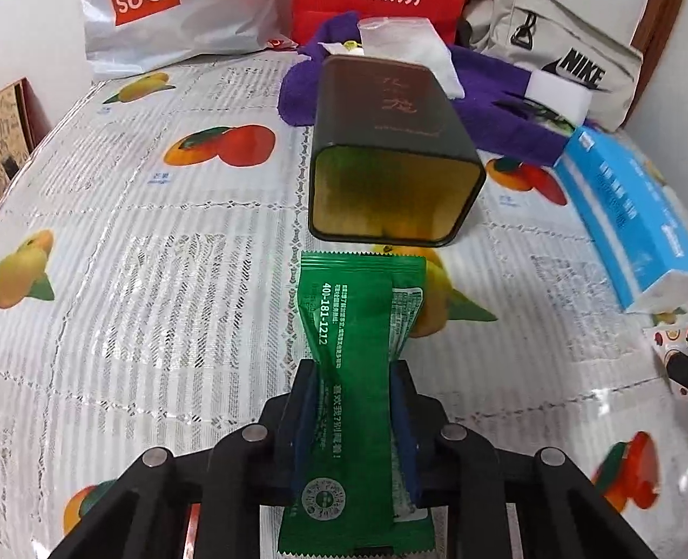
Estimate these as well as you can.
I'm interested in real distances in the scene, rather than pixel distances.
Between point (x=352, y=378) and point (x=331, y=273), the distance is 4.5 cm.
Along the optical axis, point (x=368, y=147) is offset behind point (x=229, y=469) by 6.5 cm.
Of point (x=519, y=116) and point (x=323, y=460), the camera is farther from point (x=519, y=116).
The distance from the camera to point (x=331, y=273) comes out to 13.6 cm.
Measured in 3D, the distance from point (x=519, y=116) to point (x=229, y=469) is 38.5 cm.
